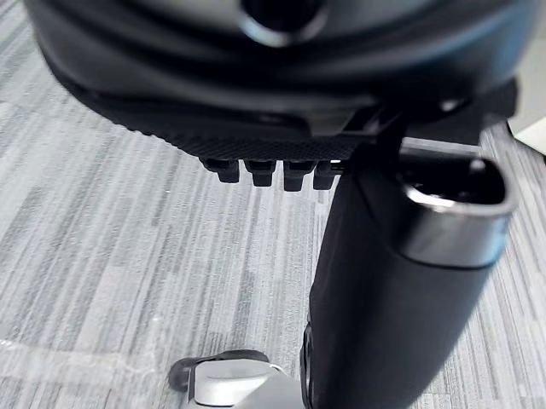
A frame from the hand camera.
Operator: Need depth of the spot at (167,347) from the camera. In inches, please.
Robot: That's 19.2 in.
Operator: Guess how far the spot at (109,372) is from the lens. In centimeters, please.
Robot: 45.0 cm, roughly.
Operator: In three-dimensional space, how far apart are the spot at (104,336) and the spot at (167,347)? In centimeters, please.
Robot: Best guess: 11.4 cm.
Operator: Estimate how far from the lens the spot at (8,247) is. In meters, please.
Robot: The depth is 0.473 m.
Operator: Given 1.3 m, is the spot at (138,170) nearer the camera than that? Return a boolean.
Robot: true
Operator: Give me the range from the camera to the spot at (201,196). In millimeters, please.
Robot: Estimated at 630 mm.
